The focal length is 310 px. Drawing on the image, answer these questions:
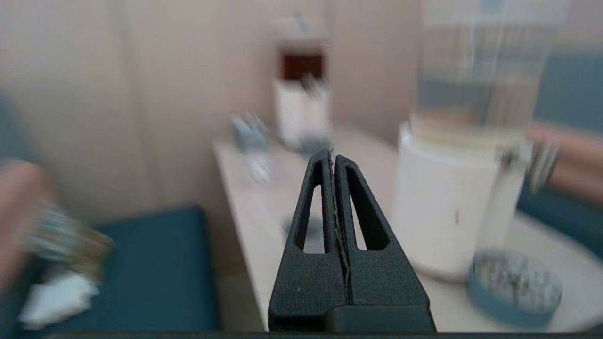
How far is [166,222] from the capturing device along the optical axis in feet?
4.11

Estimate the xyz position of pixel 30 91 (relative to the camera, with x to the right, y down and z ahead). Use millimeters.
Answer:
(-915, -279, 1031)

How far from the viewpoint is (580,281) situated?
1.820 feet

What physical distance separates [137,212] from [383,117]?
4.276 ft

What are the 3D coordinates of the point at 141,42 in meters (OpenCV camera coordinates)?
(-0.581, -0.476, 1.108)

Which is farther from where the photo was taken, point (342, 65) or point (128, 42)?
point (342, 65)

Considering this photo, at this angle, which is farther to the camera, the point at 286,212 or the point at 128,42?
the point at 128,42

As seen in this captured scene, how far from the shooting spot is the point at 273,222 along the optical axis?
0.73 meters

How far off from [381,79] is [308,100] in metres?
0.60

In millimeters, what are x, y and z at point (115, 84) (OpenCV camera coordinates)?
(-689, -328, 1127)

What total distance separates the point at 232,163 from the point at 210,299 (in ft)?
1.46

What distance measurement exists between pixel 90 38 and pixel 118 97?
20.6 centimetres

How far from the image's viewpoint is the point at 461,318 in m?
0.48

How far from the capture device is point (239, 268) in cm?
164.9

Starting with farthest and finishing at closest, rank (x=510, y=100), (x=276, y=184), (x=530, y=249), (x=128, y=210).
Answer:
(x=128, y=210)
(x=276, y=184)
(x=530, y=249)
(x=510, y=100)

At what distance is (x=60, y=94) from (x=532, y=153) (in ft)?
4.46

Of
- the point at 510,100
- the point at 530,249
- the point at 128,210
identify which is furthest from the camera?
the point at 128,210

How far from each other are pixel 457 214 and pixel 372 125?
1.23 m

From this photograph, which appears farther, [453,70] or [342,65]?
[342,65]

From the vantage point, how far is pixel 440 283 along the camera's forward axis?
54.9 cm

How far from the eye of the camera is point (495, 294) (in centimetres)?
46.1

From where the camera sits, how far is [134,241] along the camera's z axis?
1135mm

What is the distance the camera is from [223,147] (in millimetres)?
1231
